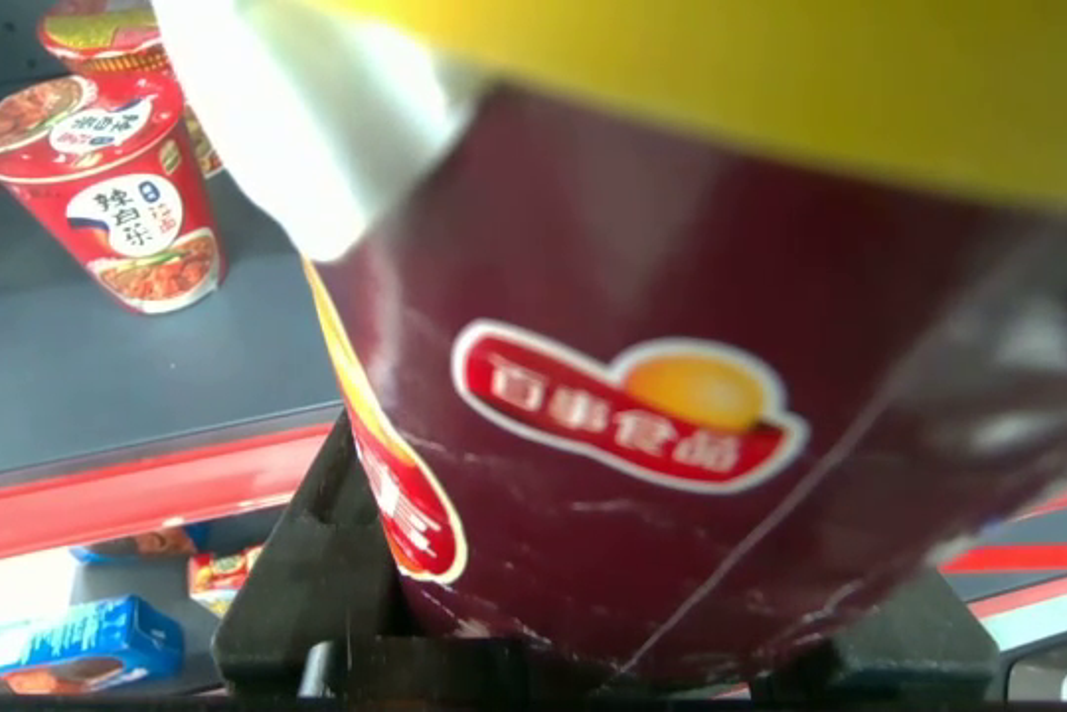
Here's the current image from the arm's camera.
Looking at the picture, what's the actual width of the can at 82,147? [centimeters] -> approximately 8.3 cm
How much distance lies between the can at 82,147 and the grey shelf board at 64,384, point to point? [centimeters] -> approximately 12.5 cm
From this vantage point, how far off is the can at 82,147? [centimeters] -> approximately 29.4 cm
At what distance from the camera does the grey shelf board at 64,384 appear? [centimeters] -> approximately 34.0 cm
